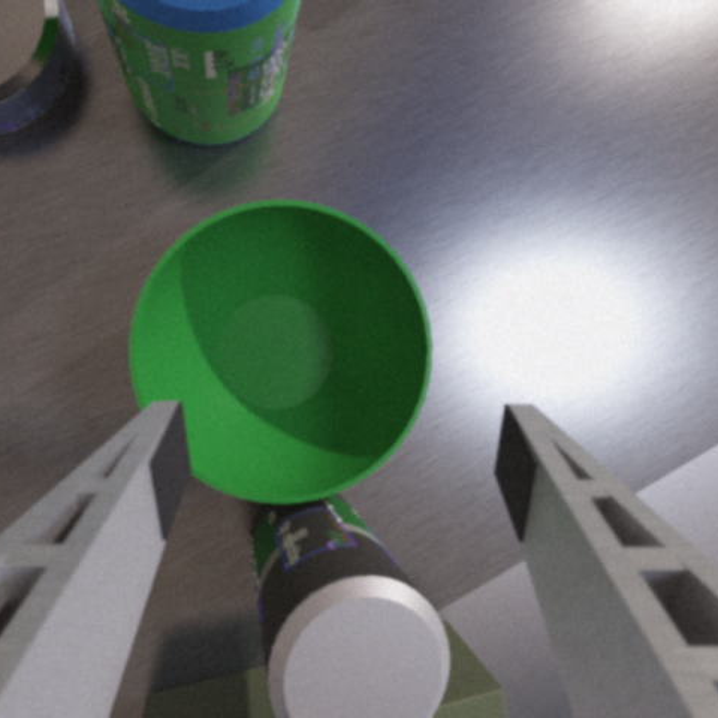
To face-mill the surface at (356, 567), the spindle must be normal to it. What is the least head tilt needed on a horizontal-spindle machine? 0°
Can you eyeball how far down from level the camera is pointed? 77°
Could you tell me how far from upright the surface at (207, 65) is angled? 0°
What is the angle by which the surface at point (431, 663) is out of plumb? 90°
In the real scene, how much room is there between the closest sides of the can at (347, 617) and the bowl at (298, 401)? 0.5cm
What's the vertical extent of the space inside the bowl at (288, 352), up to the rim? 5.4cm
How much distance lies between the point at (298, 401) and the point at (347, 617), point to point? 13.9cm
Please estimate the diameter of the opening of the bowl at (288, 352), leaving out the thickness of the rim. 11.6cm
